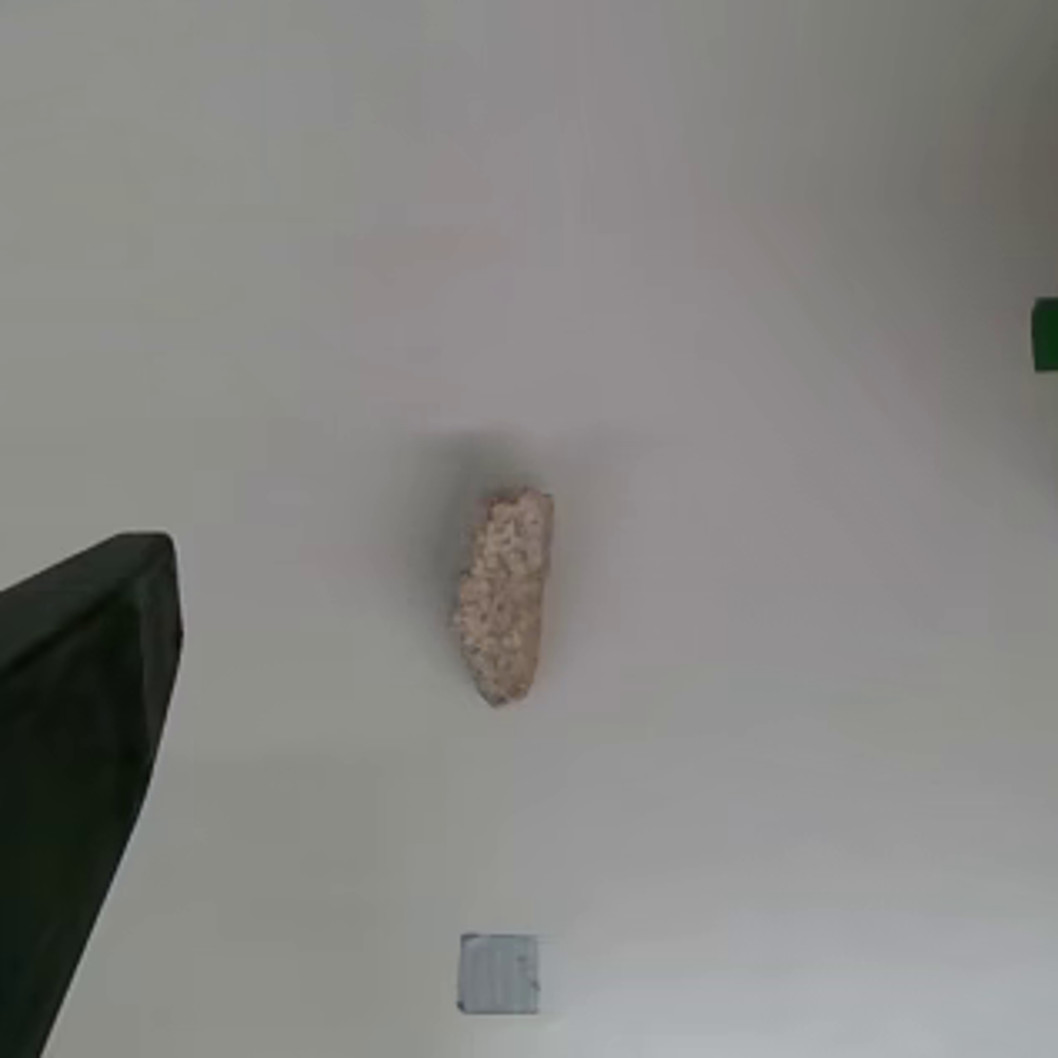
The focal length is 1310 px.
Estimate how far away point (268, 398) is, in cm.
42.5
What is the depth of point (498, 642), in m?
0.396
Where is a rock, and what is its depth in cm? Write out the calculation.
Pixel: (508, 549)
Edge pixels: (490, 701), (512, 492)
Apparent size = sqrt((512 - 490)^2 + (701 - 492)^2) = 210 px
Physical size: about 6.5 cm
Distance from the camera = focal length * physical size / apparent size = 1310 * 6.5 / 210 = 40.5 cm
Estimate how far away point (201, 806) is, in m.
0.413
